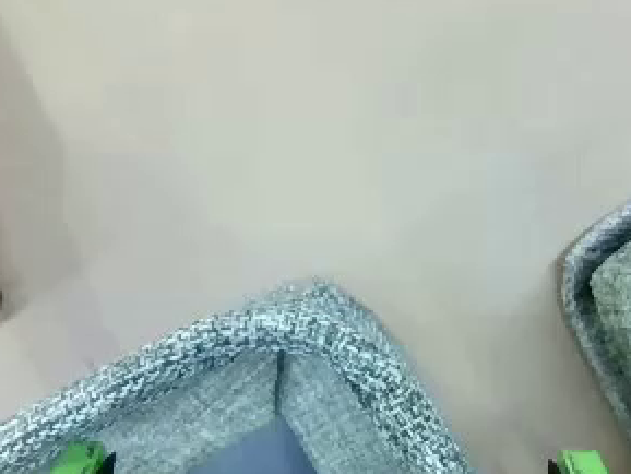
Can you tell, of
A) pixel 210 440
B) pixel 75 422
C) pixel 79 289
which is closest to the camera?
pixel 75 422

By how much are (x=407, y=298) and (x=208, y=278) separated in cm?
6.3

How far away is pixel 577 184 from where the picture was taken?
24.1 centimetres

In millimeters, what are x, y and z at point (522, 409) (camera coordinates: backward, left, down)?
(-234, -64, 52)

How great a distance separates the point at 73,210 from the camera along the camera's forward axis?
0.845ft

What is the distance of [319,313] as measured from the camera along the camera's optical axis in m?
0.136

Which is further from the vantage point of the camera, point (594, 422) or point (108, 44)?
point (108, 44)

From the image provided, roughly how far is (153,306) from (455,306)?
0.096 m

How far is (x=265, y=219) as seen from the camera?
25.1cm

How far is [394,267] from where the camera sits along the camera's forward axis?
0.801 ft

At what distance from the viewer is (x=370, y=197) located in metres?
0.248

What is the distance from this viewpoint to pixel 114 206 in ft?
0.841

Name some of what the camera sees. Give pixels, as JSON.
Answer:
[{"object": "BOTTLE basket", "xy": [236, 368]}]

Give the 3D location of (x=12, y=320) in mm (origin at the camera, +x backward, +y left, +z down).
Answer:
(-255, 103, 28)

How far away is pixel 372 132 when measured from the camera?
0.823 feet

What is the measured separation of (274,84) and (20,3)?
10.3 cm

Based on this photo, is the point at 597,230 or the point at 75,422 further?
the point at 597,230

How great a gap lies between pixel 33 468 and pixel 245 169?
13.2 centimetres
